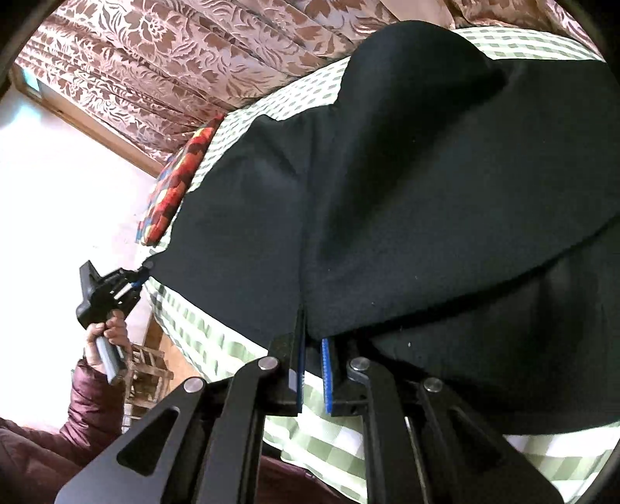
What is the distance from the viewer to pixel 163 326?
0.351 metres

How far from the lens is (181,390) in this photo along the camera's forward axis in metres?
0.061

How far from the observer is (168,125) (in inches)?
25.74

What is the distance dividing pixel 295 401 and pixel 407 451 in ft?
0.124

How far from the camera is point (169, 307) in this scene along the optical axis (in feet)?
1.067

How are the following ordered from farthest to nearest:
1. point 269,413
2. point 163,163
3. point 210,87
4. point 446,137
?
point 163,163, point 210,87, point 446,137, point 269,413

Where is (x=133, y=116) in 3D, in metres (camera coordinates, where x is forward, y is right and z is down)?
(0.573, -0.649, -0.527)

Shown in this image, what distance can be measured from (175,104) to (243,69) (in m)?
0.328

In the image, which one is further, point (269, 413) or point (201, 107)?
point (201, 107)

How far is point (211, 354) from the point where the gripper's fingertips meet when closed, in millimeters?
139

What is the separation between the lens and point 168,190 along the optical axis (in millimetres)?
524

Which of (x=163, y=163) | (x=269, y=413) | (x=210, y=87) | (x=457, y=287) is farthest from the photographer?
(x=163, y=163)

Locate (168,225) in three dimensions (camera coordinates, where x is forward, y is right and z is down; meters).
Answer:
(0.529, -0.360, -0.089)

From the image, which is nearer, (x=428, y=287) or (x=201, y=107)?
(x=428, y=287)

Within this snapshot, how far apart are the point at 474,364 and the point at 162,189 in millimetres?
747

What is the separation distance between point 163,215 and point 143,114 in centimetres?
47.0

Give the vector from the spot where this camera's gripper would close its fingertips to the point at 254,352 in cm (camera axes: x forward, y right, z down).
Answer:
(4.3, -4.4, 3.5)

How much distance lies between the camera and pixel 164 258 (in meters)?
0.324

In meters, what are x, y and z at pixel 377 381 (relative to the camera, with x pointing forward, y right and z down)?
(0.068, 0.022, 0.039)

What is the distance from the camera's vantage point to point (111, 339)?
0.259 metres

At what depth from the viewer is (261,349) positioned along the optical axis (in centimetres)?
16.9

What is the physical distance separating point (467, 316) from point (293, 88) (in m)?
0.486

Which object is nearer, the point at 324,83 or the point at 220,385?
the point at 220,385

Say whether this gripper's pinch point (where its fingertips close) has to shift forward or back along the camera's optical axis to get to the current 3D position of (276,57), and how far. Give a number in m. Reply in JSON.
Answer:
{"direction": "forward", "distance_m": 0.235}

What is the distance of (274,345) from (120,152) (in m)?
1.960

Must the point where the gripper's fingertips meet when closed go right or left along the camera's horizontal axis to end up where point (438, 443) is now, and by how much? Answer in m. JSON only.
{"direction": "right", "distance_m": 0.034}

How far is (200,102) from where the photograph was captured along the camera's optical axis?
1.840 feet
